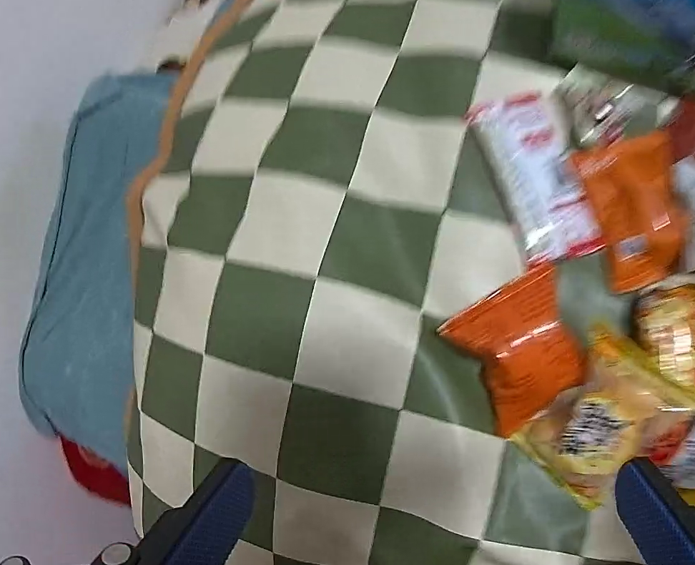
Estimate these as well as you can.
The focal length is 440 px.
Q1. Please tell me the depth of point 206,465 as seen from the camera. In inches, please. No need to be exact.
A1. approx. 13 inches

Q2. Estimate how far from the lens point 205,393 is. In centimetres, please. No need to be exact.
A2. approx. 33 centimetres

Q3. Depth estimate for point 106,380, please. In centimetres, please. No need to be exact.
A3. approx. 70 centimetres

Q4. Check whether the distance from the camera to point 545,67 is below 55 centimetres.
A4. yes

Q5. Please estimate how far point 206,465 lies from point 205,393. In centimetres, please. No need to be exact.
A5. approx. 6 centimetres

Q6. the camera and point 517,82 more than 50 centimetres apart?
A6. no

